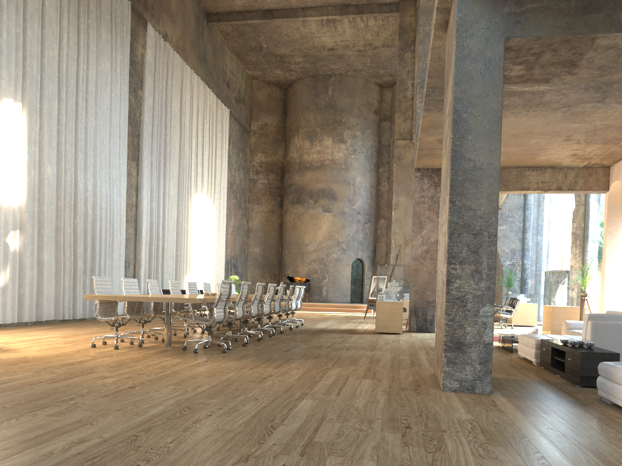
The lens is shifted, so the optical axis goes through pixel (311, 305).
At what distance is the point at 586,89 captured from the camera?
7494mm

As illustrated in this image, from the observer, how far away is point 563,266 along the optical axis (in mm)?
30772

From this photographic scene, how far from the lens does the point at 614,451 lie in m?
3.19

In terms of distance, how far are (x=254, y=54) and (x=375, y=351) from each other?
20.3m

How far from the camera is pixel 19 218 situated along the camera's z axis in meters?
10.8

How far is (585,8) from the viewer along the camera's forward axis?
4740 mm

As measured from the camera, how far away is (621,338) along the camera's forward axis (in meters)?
6.90

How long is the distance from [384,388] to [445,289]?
43.0 inches

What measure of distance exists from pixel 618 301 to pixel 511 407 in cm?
923

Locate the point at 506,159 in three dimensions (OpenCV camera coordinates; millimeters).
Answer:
(4211, -3125, 11475)

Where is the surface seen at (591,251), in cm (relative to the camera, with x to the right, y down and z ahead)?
(1249, -239, 2373)

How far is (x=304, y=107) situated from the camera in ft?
87.7

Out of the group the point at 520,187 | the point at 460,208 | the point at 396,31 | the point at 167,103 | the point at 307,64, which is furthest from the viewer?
the point at 307,64

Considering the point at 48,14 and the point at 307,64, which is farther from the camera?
the point at 307,64

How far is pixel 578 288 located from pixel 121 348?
186 ft

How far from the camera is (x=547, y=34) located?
15.7ft

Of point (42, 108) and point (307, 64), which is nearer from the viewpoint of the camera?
point (42, 108)

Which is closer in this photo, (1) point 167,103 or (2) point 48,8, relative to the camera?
(2) point 48,8

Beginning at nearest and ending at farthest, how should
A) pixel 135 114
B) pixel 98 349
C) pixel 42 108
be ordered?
pixel 98 349, pixel 42 108, pixel 135 114

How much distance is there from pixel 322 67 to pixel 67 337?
20.8m

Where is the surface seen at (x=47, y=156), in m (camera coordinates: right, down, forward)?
(-5.67, -3.19, 11.46)

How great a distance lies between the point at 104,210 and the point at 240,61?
14537mm

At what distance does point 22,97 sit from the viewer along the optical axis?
10730 millimetres
